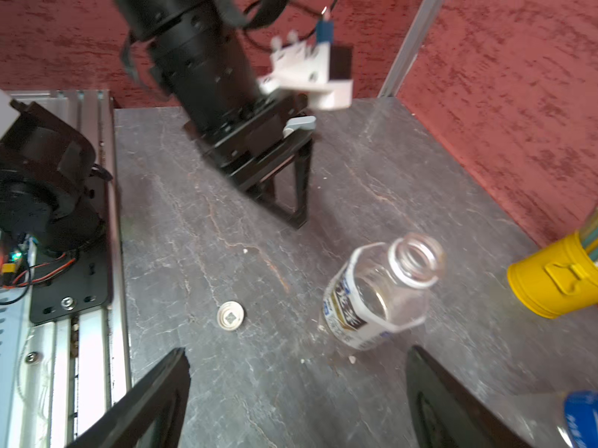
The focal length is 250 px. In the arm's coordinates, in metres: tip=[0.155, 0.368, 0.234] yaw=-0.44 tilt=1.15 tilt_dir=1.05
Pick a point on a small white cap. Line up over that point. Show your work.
Small white cap: pixel (229, 316)
Going straight down, the gripper lands at: (256, 409)
Error right in the image ≈ -0.042 m
Error up in the image ≈ 0.086 m
Image right, in the arm's axes = (cos(yaw), sin(yaw)) = (cos(-0.44), sin(-0.44)) = (0.905, -0.426)
Image up, in the arm's axes = (-sin(yaw), cos(yaw)) = (0.426, 0.905)
Move = error right × image right + error up × image up = -0.042 × (0.905, -0.426) + 0.086 × (0.426, 0.905) = (-0.001, 0.096) m
New position = tip + move = (0.155, 0.368) + (-0.001, 0.096) = (0.154, 0.464) m
Distance to move = √((-0.001)² + 0.096²) = 0.096 m
Lined up to begin with (within 0.02 m)? 0.096 ≥ 0.02, so no
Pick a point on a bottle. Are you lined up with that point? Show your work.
Bottle: pixel (376, 297)
Going straight down, the gripper lands at: (256, 409)
Error right in the image ≈ 0.072 m
Error up in the image ≈ 0.055 m
Image right, in the arm's axes = (cos(yaw), sin(yaw)) = (cos(-0.44), sin(-0.44)) = (0.905, -0.426)
Image up, in the arm's axes = (-sin(yaw), cos(yaw)) = (0.426, 0.905)
Move = error right × image right + error up × image up = 0.072 × (0.905, -0.426) + 0.055 × (0.426, 0.905) = (0.089, 0.019) m
New position = tip + move = (0.155, 0.368) + (0.089, 0.019) = (0.244, 0.387) m
Distance to move = √(0.089² + 0.019²) = 0.091 m
Lined up (within 0.02 m)? 0.091 ≥ 0.02, so no
